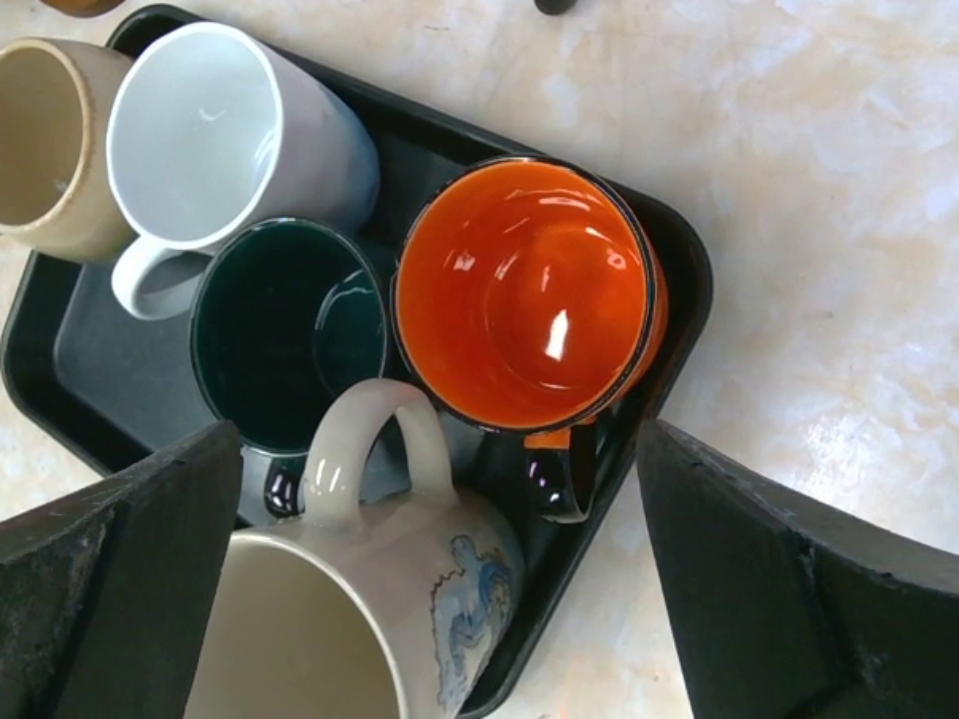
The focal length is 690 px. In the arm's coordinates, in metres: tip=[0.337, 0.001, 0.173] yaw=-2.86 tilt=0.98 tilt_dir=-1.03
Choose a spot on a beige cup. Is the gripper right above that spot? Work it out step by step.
Beige cup: pixel (32, 194)
Going straight down, the gripper lands at: (526, 420)
Error right in the image ≈ -0.239 m
Error up in the image ≈ 0.099 m
Image right, in the arm's axes = (cos(yaw), sin(yaw)) = (cos(-2.86), sin(-2.86)) = (-0.961, -0.278)
Image up, in the arm's axes = (-sin(yaw), cos(yaw)) = (0.278, -0.961)
Move = error right × image right + error up × image up = -0.239 × (-0.961, -0.278) + 0.099 × (0.278, -0.961) = (0.257, -0.029) m
Target = tip + move = (0.337, 0.001) + (0.257, -0.029) = (0.594, -0.028) m
Length of the move = √(0.257² + (-0.029)²) = 0.259 m
Lined up (within 0.02 m)? 0.259 ≥ 0.02, so no
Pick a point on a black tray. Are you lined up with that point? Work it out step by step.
Black tray: pixel (97, 376)
Going straight down, the gripper lands at: (526, 420)
Error right in the image ≈ -0.281 m
Error up in the image ≈ 0.016 m
Image right, in the arm's axes = (cos(yaw), sin(yaw)) = (cos(-2.86), sin(-2.86)) = (-0.961, -0.278)
Image up, in the arm's axes = (-sin(yaw), cos(yaw)) = (0.278, -0.961)
Move = error right × image right + error up × image up = -0.281 × (-0.961, -0.278) + 0.016 × (0.278, -0.961) = (0.274, 0.063) m
Target = tip + move = (0.337, 0.001) + (0.274, 0.063) = (0.611, 0.064) m
Length of the move = √(0.274² + 0.063²) = 0.281 m
Lined up (within 0.02 m)? 0.281 ≥ 0.02, so no
